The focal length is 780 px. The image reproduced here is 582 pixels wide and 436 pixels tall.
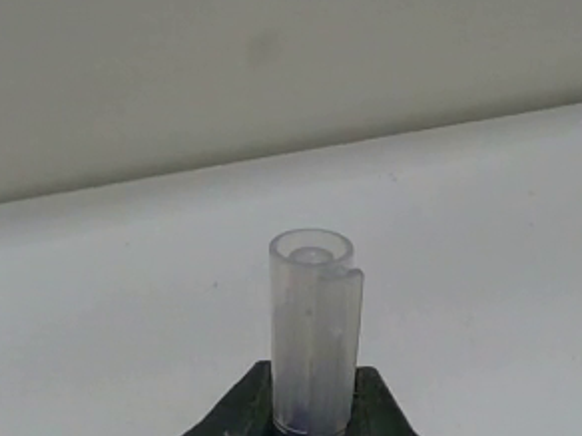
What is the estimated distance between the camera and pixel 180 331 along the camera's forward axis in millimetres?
440

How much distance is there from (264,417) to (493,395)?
334mm

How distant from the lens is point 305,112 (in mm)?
566

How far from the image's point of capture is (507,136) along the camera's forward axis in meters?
0.611

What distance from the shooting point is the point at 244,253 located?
0.491 meters

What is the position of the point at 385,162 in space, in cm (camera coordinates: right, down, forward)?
(7.0, -4.0, 57.2)

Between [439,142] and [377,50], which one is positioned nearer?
[377,50]

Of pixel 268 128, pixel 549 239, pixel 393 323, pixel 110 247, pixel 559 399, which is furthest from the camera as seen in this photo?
pixel 268 128

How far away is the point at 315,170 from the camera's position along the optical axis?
56.0 cm

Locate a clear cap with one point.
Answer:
(309,325)

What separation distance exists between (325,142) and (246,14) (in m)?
0.129

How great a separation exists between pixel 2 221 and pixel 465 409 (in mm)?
304

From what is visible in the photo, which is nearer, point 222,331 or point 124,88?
point 222,331

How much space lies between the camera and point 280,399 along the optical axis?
111mm

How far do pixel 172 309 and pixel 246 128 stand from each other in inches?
6.24

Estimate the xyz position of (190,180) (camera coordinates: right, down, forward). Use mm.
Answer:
(-68, -25, 542)

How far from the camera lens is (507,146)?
1.967 feet

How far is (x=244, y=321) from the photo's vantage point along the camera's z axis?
1.470ft
